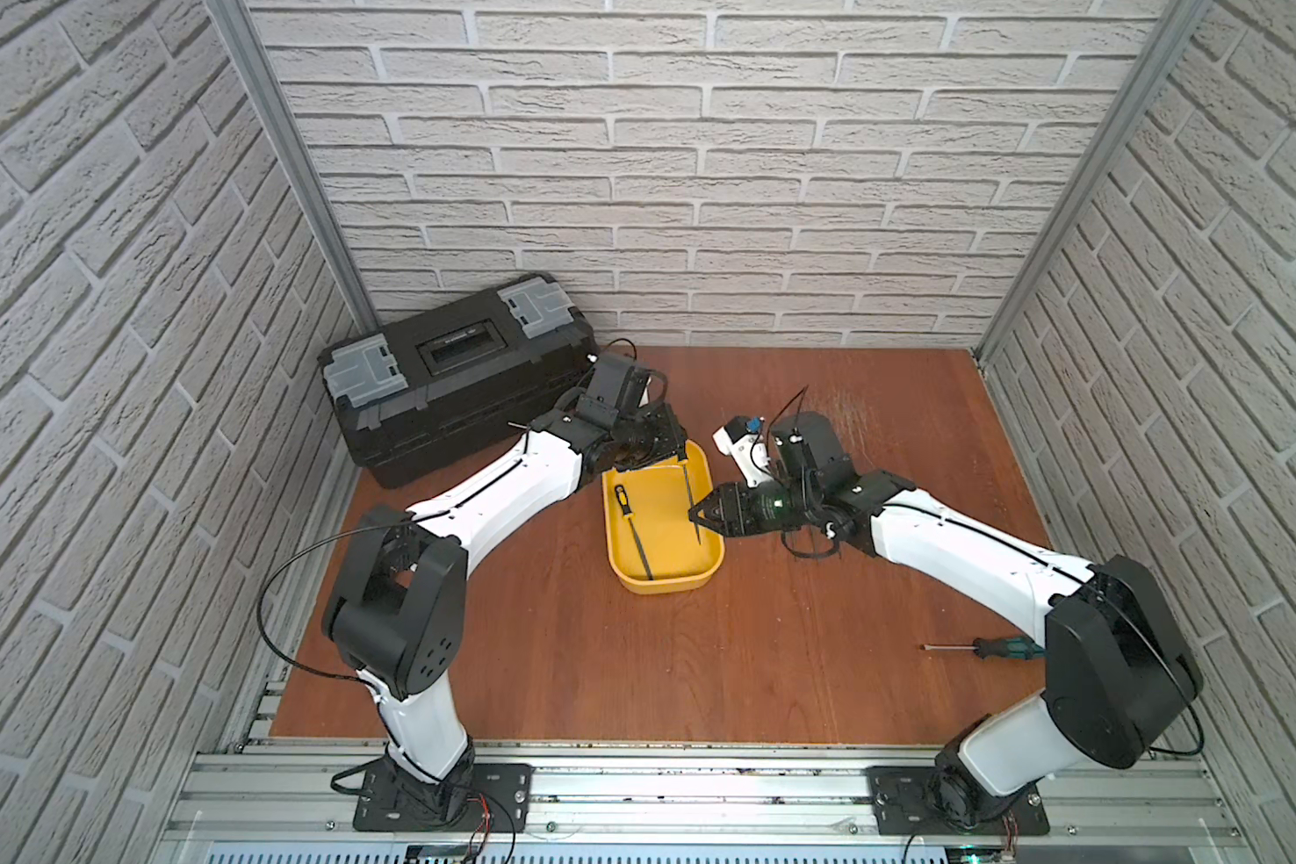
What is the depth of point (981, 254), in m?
1.10
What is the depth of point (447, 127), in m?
0.94
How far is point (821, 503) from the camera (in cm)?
67.7
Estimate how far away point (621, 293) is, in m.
1.18
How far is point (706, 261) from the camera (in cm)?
112.4
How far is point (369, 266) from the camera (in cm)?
112.7
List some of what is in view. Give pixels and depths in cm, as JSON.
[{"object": "black plastic toolbox", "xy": [408, 399], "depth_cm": 92.9}]
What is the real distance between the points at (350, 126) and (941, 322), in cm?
107.3
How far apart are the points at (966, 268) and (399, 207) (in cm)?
97.7
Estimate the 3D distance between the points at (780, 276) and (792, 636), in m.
0.61
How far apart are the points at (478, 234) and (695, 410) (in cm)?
48.4
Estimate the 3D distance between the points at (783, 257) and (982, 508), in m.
0.53
